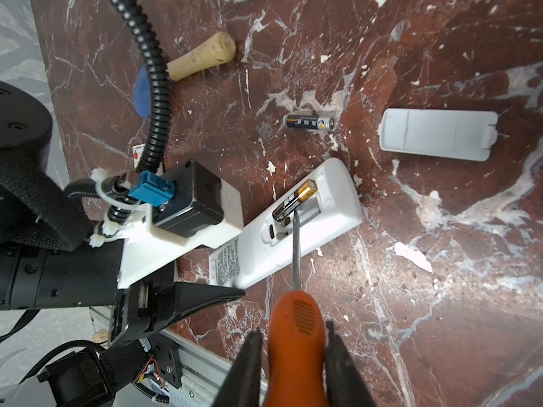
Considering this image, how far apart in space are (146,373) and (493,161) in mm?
601

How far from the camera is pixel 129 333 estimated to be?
7.17 inches

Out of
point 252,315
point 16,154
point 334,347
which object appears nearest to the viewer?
point 334,347

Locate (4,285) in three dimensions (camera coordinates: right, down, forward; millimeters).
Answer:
(-149, 43, 162)

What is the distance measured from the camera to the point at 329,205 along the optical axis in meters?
0.170

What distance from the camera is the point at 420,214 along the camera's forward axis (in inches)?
6.58

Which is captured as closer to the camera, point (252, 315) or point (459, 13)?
point (459, 13)

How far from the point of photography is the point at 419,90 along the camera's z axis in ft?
0.505

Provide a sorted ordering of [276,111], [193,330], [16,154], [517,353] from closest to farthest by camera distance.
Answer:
[16,154]
[517,353]
[276,111]
[193,330]

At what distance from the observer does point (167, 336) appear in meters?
0.441

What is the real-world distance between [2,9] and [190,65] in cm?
65.2

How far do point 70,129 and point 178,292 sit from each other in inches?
21.14

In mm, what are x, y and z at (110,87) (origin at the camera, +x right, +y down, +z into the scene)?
(-244, -166, 417)

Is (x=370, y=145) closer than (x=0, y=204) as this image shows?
No

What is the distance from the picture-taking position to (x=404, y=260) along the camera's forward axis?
18.0cm

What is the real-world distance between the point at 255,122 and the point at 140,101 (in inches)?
7.81

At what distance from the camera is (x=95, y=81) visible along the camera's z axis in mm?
446

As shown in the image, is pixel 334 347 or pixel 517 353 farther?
pixel 517 353

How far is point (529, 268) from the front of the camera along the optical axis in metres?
0.137

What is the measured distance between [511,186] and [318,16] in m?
0.162

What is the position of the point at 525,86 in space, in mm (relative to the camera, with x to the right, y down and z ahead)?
(129, -56, 123)

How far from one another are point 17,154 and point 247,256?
0.160 meters

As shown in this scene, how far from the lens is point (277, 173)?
23.8cm
